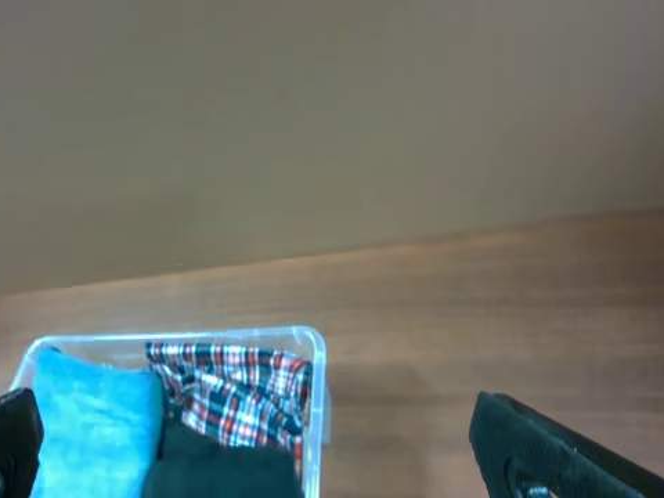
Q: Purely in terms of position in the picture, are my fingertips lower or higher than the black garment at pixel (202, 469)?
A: In the picture, the fingertips appear higher than the black garment at pixel (202, 469).
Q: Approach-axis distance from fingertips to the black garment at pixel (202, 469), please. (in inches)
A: Something like 8.1 inches.
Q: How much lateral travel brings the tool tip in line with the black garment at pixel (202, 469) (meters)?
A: For the black garment at pixel (202, 469): 0.058 meters to the left.
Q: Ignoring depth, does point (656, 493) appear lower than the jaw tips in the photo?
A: Yes.
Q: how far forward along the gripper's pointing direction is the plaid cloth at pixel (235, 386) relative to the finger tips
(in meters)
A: That'd be 0.289 meters.
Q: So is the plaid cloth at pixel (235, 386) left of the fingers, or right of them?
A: Left!
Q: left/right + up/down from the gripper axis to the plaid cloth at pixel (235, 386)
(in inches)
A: To center the plaid cloth at pixel (235, 386) on the tool axis, the gripper moves 1.3 inches to the left and 9.9 inches down.
